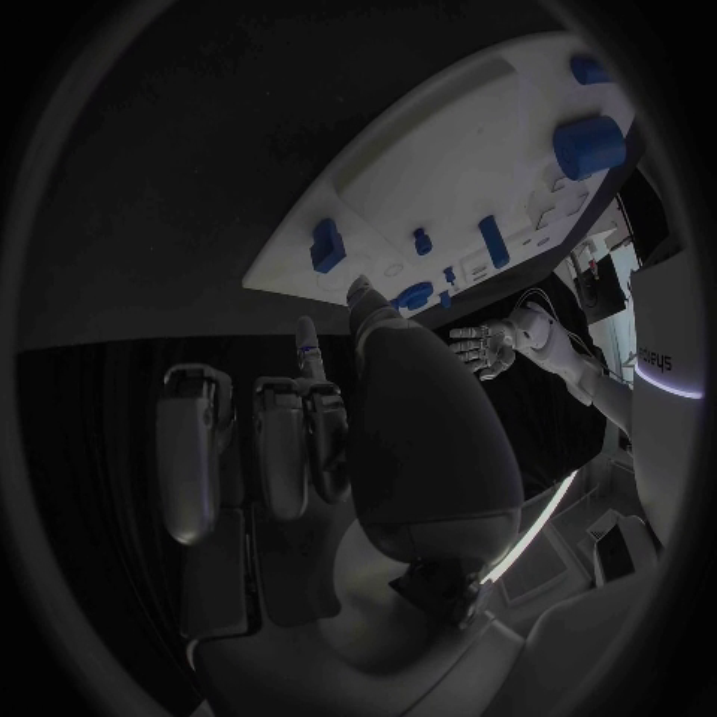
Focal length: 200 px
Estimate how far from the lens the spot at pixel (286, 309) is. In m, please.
Around 0.249 metres
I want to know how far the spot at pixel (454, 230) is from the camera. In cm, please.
Around 15.4 centimetres
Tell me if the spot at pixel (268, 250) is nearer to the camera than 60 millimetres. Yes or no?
No
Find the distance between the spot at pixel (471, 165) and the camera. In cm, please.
Around 8.9 centimetres
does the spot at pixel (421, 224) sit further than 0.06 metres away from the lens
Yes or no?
Yes
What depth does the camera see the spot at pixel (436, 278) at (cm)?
Around 29.0 centimetres
